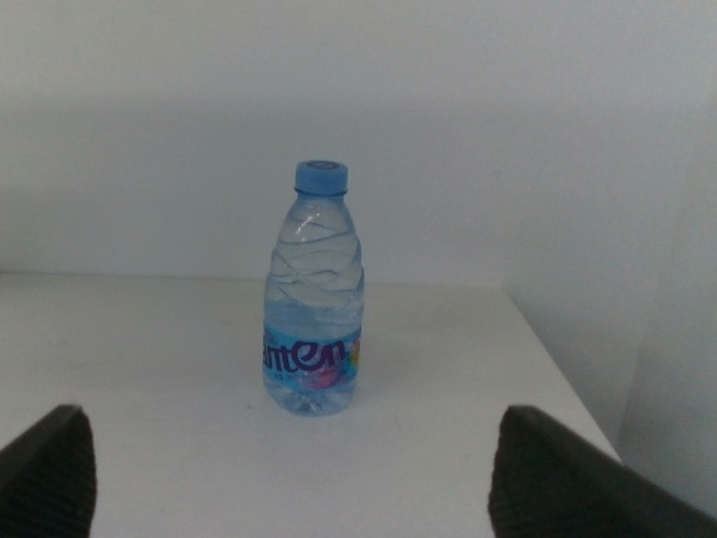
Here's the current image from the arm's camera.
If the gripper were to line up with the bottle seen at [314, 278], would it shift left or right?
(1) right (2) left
(1) right
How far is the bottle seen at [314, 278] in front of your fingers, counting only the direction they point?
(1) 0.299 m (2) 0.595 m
(1) 0.299 m
